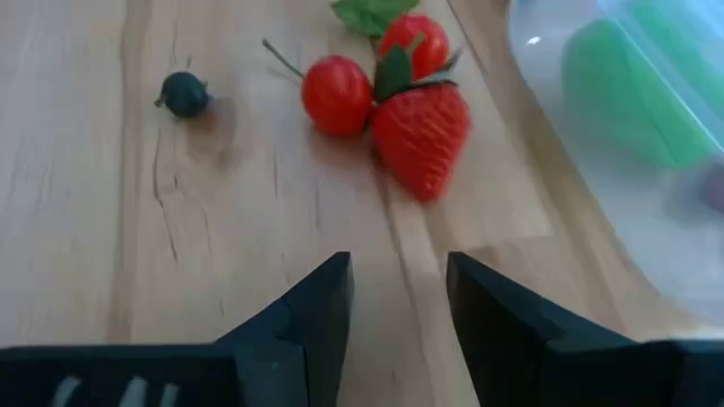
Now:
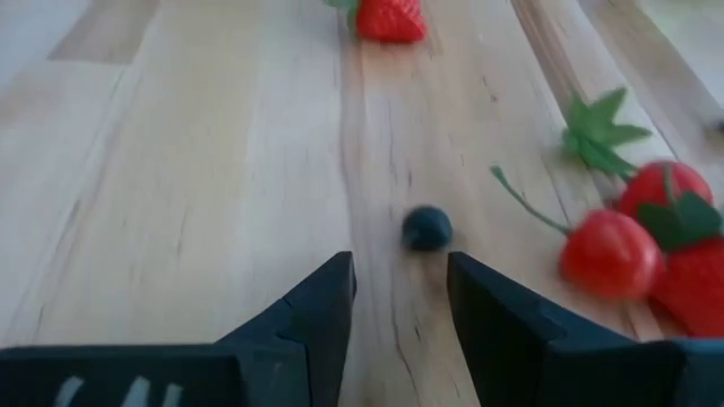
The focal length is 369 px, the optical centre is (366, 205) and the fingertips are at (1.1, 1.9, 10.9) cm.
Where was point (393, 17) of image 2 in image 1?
out of view
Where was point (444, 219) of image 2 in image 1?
[195, 82]
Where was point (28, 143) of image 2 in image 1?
out of view
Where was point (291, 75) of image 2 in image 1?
out of view
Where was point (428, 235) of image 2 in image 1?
[183, 100]
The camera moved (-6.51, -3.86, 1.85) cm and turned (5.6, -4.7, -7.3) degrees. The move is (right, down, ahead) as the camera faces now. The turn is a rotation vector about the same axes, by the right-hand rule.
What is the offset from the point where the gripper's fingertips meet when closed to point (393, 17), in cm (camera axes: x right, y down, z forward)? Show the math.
Same point in image 1: out of view, so can't triangulate
Depth ≈ 15.8 cm
Right of the camera = (x - centre x) * depth / focal length = (393 - 366) * 15.8 / 369 = 1.2 cm
Down from the camera = (y - centre y) * depth / focal length = (17 - 205) * 15.8 / 369 = -8.0 cm
From the fingertips = (right, down, depth) - fingertips = (1.2, -8.0, 15.8) - (1.1, 1.9, 10.9) = (0.1, -9.9, 4.9) cm
Is that point where the fingertips would close? no
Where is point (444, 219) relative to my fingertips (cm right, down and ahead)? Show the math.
Same point in image 1: (195, 82)
Lens distortion: small
With the camera's turn undone = (195, 82) rotated by (-5.6, 4.7, 7.3) degrees = (248, 107)
Parallax in x = 248 - 444 = -196 px
Pixels from centre = 248 - 366 = -118 px
Depth = (focal length * move right - pixels from centre * move ahead) / parallax = (369 * (-6.51) - (-118) * 1.85) / (-196) = (-2402.19 - (-218.3)) / (-196) = -2183.89 / (-196) = 11.1 cm
Right of the camera = (x - centre x) * depth / focal length = (444 - 366) * 11.1 / 369 = 2.3 cm
Down from the camera = (y - centre y) * depth / focal length = (219 - 205) * 11.1 / 369 = 0.4 cm
From the fingertips = (right, down, depth) - fingertips = (2.3, 0.4, 11.1) - (1.1, 1.9, 10.9) = (1.2, -1.5, 0.2) cm
Is that point where the fingertips would close? maybe
